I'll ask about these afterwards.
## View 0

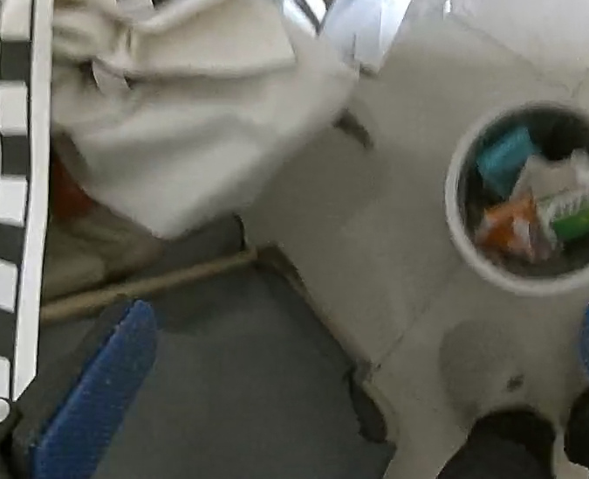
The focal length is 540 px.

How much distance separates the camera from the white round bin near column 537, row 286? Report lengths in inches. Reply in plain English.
The photo places the white round bin near column 537, row 286 at a depth of 23.5 inches.
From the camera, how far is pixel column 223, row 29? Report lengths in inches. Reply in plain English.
The range from the camera to pixel column 223, row 29 is 18.6 inches.
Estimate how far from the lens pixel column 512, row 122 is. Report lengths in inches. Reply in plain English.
Pixel column 512, row 122 has a depth from the camera of 24.9 inches.
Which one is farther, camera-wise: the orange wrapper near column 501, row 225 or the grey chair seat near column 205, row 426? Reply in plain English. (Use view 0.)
Comparing how far the orange wrapper near column 501, row 225 and the grey chair seat near column 205, row 426 are from the camera, the farther is the orange wrapper.
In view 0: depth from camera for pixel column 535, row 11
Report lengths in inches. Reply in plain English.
From the lens, pixel column 535, row 11 is about 32.1 inches away.
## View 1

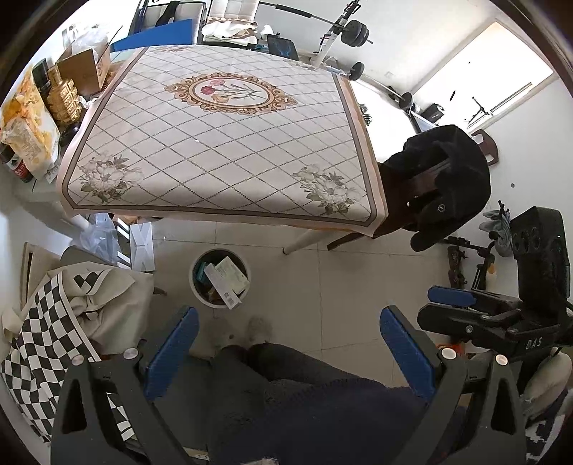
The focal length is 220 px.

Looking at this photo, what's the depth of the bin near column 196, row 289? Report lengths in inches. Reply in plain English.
The bin near column 196, row 289 sits 30.6 inches from the camera.
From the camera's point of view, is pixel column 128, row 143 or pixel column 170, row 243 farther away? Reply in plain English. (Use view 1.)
Comparing how far pixel column 170, row 243 and pixel column 128, row 143 are from the camera, the farther is pixel column 170, row 243.
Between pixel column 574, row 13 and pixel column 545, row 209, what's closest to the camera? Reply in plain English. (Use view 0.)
Between pixel column 574, row 13 and pixel column 545, row 209, the one more in the foreground is pixel column 545, row 209.
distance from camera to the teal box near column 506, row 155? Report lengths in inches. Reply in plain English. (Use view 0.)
From the lens, the teal box near column 506, row 155 is about 26.2 inches away.
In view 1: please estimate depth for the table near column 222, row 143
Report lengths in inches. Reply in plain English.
The depth at the table near column 222, row 143 is 17.9 inches.
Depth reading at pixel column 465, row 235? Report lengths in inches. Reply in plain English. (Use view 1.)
The depth at pixel column 465, row 235 is 66.9 inches.
